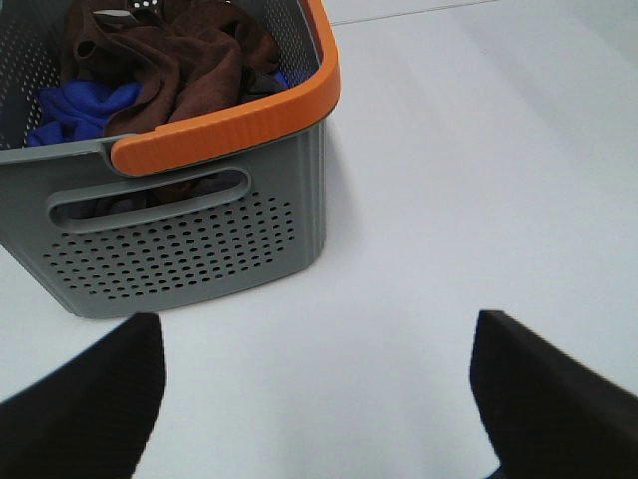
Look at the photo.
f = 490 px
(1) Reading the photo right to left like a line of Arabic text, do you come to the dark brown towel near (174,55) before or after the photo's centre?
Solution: After
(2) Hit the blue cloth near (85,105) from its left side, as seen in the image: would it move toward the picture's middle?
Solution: Yes
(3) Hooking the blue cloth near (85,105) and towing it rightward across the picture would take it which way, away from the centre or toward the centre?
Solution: Toward the centre
